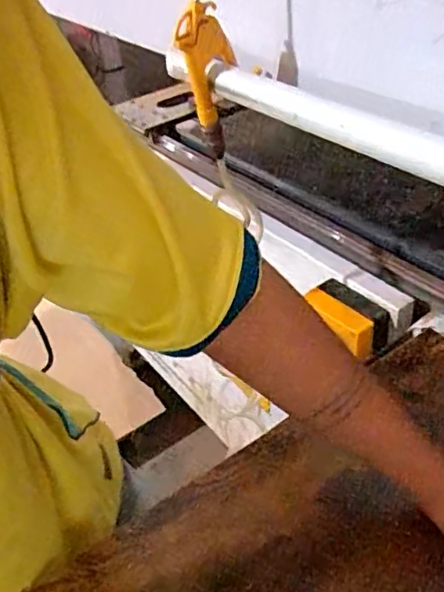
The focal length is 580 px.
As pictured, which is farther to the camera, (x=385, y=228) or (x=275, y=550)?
(x=385, y=228)

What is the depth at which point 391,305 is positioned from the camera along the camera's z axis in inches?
29.49

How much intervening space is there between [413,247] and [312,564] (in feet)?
1.644

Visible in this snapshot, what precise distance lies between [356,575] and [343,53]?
1.540ft

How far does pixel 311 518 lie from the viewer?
1.652ft

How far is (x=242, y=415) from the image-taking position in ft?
4.336

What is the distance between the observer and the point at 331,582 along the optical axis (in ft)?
1.534

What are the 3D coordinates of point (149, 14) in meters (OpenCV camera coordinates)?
(-0.097, -0.377, 0.767)

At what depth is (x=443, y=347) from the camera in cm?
64.5

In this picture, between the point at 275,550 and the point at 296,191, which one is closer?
the point at 275,550

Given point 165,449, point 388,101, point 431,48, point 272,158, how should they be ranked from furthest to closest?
point 165,449 → point 272,158 → point 388,101 → point 431,48

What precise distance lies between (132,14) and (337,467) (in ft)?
2.089

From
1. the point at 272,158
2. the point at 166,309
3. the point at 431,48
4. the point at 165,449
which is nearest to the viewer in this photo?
the point at 166,309

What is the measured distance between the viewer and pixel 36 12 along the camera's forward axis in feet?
0.818

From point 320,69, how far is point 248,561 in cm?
46.9

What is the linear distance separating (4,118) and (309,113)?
0.318m

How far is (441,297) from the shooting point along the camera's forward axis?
0.761 meters

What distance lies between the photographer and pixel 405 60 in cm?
51.3

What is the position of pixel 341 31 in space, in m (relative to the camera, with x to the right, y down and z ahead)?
(0.115, -0.252, 0.542)

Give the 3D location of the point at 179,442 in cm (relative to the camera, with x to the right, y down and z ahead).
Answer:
(-11.1, 38.6, 154.4)

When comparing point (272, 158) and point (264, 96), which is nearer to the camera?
point (264, 96)

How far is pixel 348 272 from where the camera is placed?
2.665 feet

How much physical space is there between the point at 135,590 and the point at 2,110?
40.1 cm
